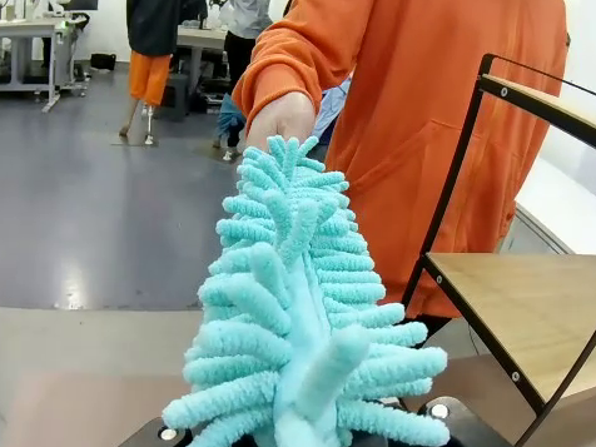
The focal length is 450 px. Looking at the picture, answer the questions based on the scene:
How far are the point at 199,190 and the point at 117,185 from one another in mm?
521

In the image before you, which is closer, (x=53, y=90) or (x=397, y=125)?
(x=397, y=125)

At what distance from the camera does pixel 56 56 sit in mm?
3679

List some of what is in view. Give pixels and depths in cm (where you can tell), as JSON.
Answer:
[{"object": "shelf", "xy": [545, 282], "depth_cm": 42.5}, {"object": "duster", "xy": [293, 321]}]

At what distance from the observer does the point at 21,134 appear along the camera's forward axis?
3.083m

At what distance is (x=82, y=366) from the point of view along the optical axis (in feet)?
4.639

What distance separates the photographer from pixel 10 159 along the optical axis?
105.62 inches

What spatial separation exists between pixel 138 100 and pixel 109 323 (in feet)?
7.030

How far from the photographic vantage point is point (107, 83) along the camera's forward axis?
185.01 inches

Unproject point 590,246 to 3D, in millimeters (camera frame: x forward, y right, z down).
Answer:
(963, 728, 48)

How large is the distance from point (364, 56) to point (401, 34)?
64 millimetres

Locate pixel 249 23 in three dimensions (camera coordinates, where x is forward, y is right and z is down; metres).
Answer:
(2.760, -0.301, -1.317)

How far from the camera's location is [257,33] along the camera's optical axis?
2.816 metres

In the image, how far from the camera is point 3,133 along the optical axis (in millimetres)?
3053

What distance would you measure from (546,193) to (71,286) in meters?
1.858

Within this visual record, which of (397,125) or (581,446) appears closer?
(581,446)

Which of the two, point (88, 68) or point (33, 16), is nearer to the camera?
point (33, 16)

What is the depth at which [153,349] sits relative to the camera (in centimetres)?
156.2
